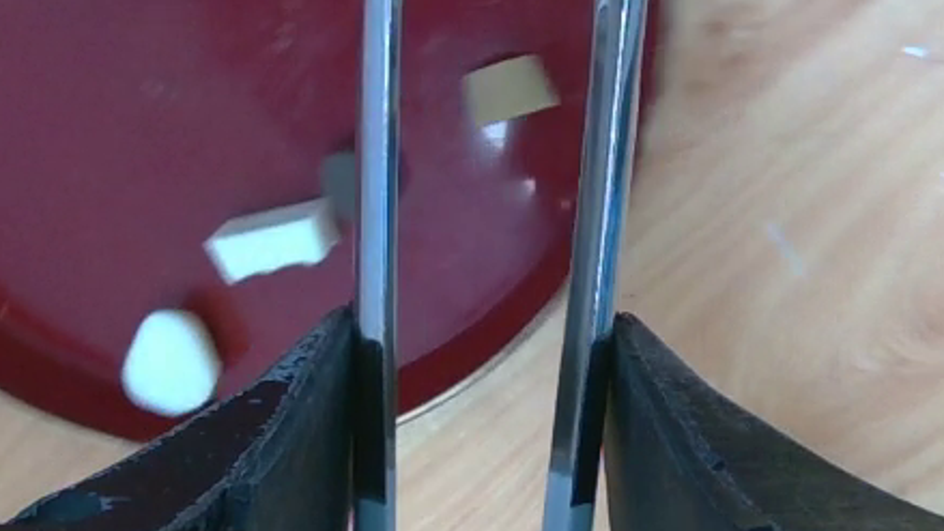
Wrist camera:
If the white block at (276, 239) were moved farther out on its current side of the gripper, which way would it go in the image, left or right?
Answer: left
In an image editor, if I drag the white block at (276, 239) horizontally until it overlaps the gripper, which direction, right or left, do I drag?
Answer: right
